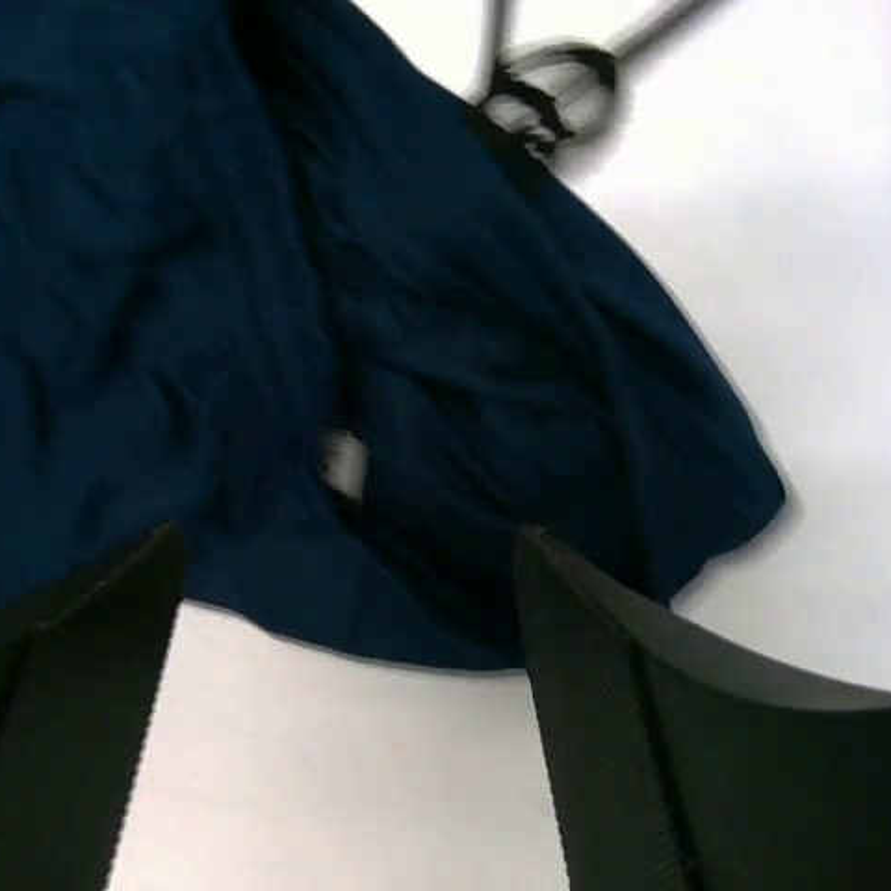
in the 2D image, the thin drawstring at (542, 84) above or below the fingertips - Above
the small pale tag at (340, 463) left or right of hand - Left
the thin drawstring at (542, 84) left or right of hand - Right
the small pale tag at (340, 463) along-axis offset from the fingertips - 103 millimeters
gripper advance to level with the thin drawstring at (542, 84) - 182 millimeters
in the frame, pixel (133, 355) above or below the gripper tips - Above
